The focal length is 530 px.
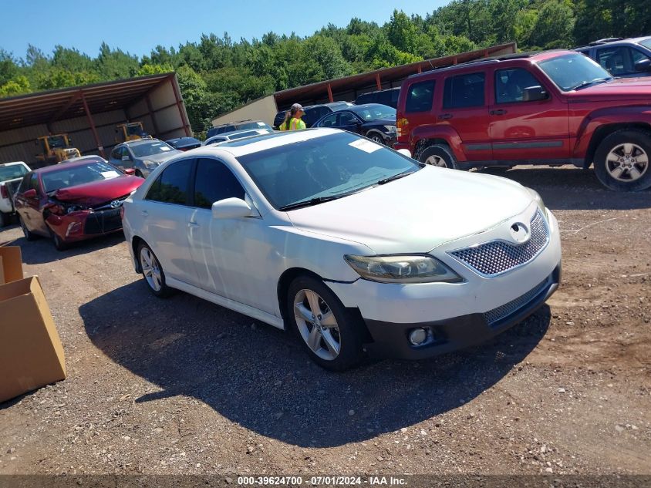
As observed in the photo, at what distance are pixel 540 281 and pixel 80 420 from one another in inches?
135

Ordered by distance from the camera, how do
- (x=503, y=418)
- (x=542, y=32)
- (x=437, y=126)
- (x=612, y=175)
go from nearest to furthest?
(x=503, y=418), (x=612, y=175), (x=437, y=126), (x=542, y=32)

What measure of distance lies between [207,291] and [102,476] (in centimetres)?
203

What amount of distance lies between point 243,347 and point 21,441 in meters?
1.74

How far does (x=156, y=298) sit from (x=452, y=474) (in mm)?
4587

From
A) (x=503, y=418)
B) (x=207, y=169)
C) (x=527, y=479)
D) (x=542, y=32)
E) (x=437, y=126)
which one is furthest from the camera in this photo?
(x=542, y=32)

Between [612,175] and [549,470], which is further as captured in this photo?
[612,175]

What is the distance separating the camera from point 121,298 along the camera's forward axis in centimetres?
667

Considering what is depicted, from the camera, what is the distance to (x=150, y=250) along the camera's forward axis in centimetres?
600

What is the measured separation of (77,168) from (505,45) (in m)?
37.4

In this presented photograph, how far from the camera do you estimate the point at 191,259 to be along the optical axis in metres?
5.02

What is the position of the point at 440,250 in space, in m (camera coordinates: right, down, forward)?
(0.70, 0.04, 3.21)

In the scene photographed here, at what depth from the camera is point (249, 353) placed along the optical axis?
14.5ft

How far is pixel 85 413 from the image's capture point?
400 centimetres

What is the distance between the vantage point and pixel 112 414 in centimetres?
388

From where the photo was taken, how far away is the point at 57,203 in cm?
983

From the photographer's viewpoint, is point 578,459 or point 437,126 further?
point 437,126

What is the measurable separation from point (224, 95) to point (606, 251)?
55.7m

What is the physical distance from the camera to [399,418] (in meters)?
3.17

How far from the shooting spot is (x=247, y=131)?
16689 mm

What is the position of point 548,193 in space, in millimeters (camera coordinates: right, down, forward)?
(3229, -739, 7693)

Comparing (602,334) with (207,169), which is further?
(207,169)

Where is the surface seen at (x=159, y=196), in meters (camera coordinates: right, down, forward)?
(-1.75, -0.50, 5.59)
